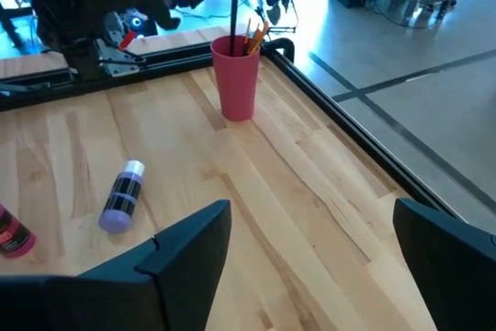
- Work out how much the end effector should move sideways and vertically to point at the red bottle @ (16, 237).
Options: left: 318 mm and up: 139 mm | right: 318 mm and down: 139 mm | left: 318 mm and down: 139 mm | right: 318 mm and up: 139 mm
- left: 318 mm and down: 139 mm
- alignment move for the pink cup @ (234, 68)?
Options: right: 99 mm and down: 30 mm | right: 99 mm and up: 30 mm | left: 99 mm and up: 30 mm | left: 99 mm and down: 30 mm
- left: 99 mm and up: 30 mm
- What depth does the camera see the pink cup @ (234, 68) at?
Options: 458 mm | 1395 mm | 799 mm
- 458 mm
- How far does the TCP still need to travel forward to reach the level of the red bottle @ (16, 237)?
Options: 287 mm | 183 mm
- 183 mm
